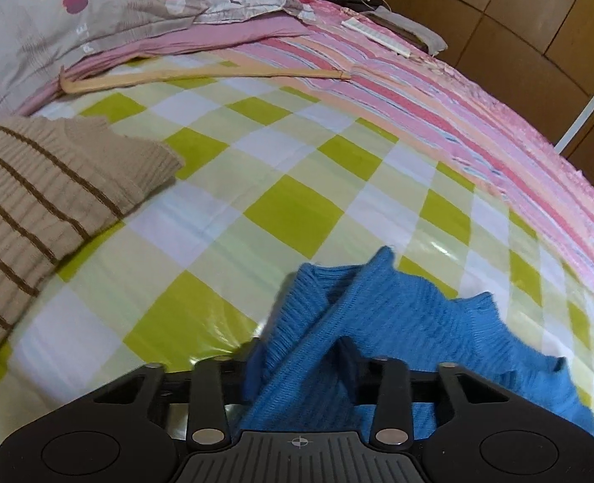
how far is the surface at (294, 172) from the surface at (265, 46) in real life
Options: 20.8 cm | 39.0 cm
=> 39.0 cm
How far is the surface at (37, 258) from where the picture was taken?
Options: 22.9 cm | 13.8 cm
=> 13.8 cm
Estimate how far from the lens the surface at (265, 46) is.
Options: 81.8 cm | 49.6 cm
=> 49.6 cm
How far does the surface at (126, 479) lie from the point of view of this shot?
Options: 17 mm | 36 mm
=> 36 mm
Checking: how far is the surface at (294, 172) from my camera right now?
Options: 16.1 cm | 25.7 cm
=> 25.7 cm
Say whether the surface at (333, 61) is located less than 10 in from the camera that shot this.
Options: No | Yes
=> No
